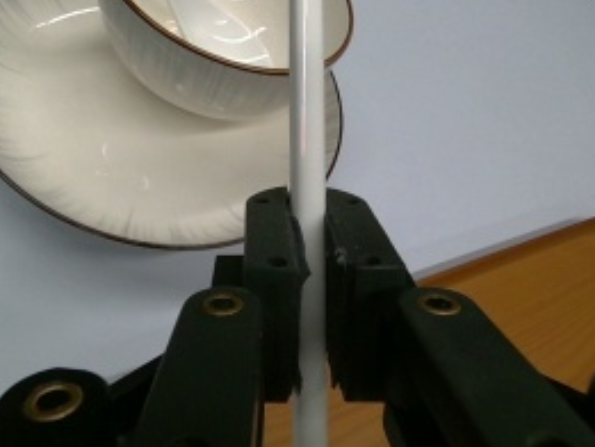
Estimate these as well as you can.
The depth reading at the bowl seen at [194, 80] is 19.8 centimeters.
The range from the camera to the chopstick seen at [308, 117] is 9.8 centimeters.
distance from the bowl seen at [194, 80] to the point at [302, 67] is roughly 11.3 centimeters
